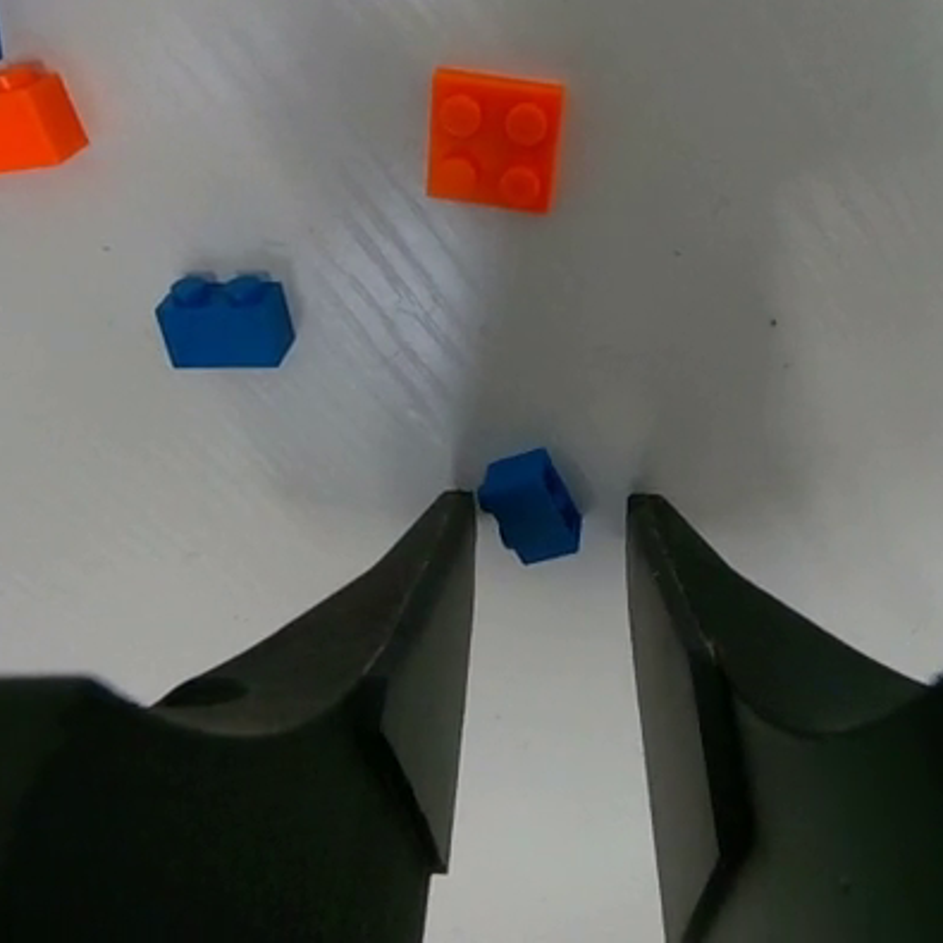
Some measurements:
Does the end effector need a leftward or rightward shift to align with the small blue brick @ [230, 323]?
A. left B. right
A. left
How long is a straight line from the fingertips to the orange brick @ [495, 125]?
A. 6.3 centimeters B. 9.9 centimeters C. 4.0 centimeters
A. 6.3 centimeters
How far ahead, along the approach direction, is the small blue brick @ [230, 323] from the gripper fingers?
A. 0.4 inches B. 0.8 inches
A. 0.4 inches
